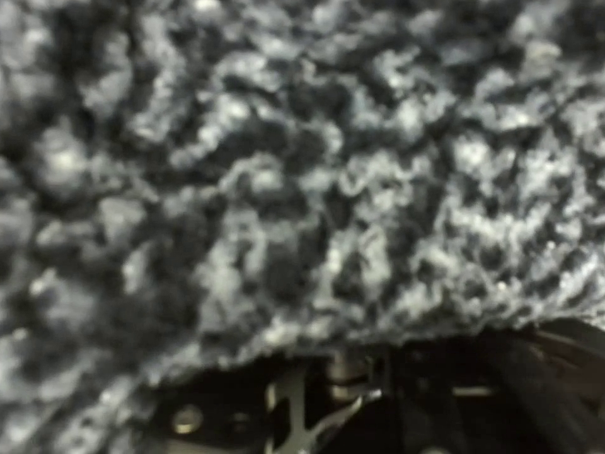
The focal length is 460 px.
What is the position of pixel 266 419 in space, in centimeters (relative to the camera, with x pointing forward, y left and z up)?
(9.1, 0.7, -3.8)

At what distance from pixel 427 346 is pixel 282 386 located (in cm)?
3.3

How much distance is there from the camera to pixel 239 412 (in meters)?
0.089

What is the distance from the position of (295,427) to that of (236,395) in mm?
22

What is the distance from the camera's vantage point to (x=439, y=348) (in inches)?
3.95

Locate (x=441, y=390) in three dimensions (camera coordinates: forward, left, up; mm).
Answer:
(88, -27, -31)

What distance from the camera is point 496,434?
0.084 meters

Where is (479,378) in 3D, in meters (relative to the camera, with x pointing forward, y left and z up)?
(0.097, -0.038, -0.032)

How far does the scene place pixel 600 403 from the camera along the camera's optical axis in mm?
104

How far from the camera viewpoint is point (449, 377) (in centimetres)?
9.5

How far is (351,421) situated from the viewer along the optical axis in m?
0.090

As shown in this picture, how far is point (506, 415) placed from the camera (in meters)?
0.088

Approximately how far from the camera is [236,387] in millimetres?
95

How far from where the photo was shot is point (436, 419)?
77 mm
